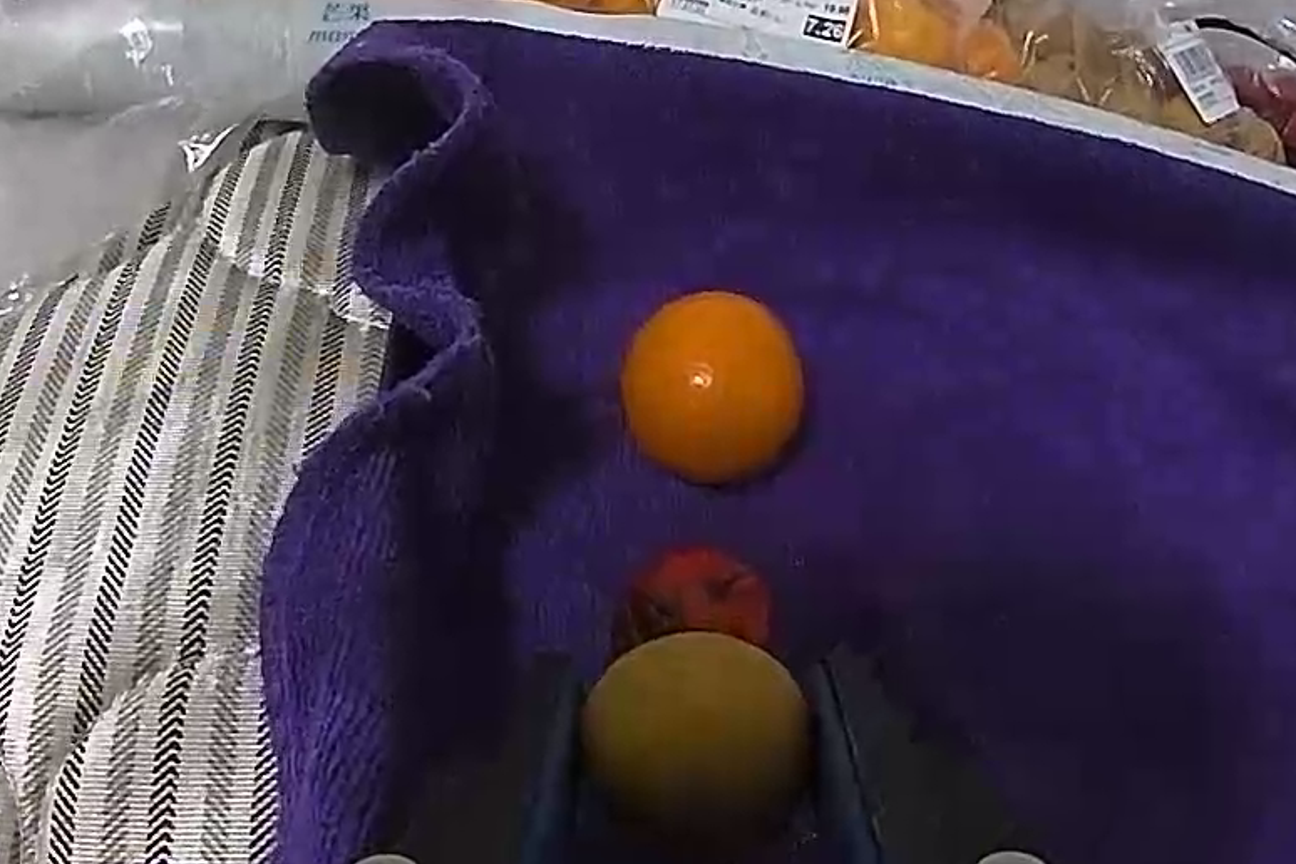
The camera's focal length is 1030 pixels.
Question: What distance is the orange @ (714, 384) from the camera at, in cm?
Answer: 16.7 centimeters

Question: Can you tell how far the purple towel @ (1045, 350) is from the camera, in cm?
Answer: 23.1 centimeters

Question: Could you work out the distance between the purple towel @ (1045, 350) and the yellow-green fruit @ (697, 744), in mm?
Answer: 158 millimeters

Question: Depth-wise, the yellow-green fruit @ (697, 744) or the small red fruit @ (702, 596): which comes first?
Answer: the yellow-green fruit

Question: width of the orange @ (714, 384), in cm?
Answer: 3.1 centimeters

